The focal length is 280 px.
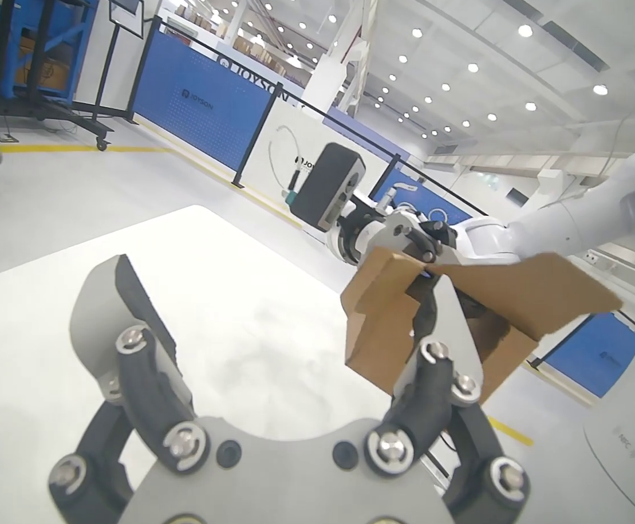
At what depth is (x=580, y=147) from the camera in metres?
4.85

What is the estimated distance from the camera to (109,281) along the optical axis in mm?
81

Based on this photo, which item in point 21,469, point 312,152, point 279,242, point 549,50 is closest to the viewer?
point 21,469

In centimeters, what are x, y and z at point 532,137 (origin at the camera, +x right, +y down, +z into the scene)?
(424.4, -246.3, 556.0)

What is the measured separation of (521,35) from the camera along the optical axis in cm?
374.6

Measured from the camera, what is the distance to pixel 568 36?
3.37 m

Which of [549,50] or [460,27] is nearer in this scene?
[549,50]

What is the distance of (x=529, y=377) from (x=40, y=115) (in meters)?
5.14

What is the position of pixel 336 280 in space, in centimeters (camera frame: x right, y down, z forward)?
(17.3, 17.0, 258.7)

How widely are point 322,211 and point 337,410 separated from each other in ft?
1.12

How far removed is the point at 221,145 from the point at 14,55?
1877mm

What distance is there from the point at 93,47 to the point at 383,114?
5738 millimetres

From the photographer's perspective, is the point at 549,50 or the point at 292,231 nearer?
the point at 292,231

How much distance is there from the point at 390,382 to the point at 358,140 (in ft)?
11.71

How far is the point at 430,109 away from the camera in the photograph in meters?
6.22

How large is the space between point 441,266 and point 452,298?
0.05 meters

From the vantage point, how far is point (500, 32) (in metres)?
3.92

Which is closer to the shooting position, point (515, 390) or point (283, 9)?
point (515, 390)

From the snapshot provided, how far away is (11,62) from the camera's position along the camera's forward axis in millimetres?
1405

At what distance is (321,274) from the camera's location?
250.7cm

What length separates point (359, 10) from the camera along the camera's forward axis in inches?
167.43

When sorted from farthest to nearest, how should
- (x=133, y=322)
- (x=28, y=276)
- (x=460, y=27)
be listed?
(x=460, y=27) → (x=28, y=276) → (x=133, y=322)

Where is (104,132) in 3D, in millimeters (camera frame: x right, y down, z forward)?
(-1719, -1054, 1992)
